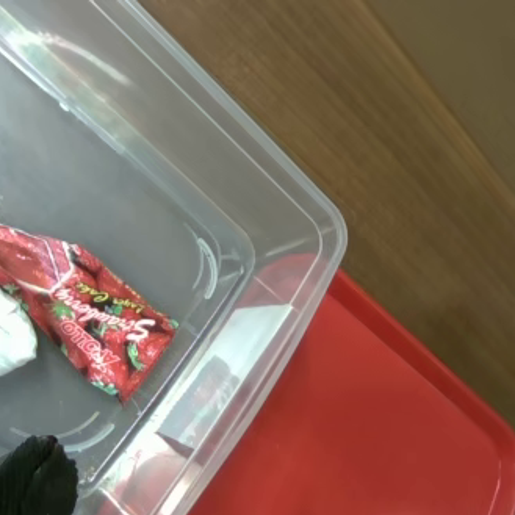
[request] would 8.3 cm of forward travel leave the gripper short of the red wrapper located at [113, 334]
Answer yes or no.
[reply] Yes.
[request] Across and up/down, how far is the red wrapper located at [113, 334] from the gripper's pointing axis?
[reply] Left by 11.0 cm and down by 7.3 cm.
